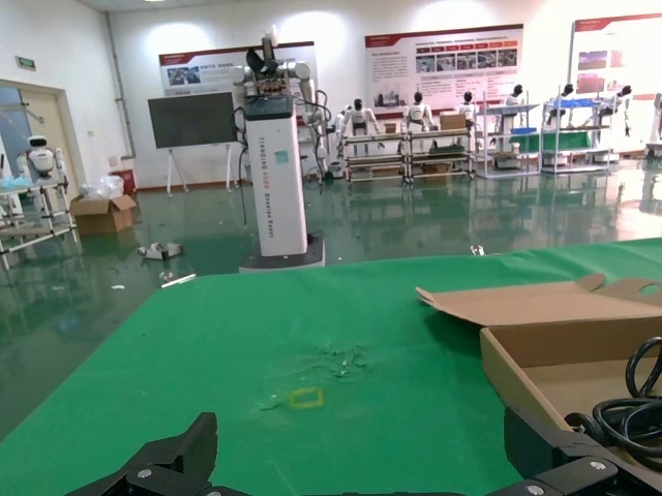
**Question:** Is the point at 83,130 located more distant from the camera compared to the point at 176,376? (yes/no)
**Answer:** Yes

**Question:** The point at 338,32 is how far from the camera?
**Answer:** Approx. 615 cm

**Question:** Does the point at 447,465 lie beyond 90 cm of the camera? (yes/no)
**Answer:** No

**Question:** Range to the point at 156,128?
**Answer:** Approx. 642 cm

**Question:** Tell me which of the point at 168,365 and the point at 290,251 sits nearer to the lens.
**Answer:** The point at 168,365

**Question:** What is the distance between the point at 83,130 and the point at 156,128, measured point to point?
**Answer:** Approx. 103 cm

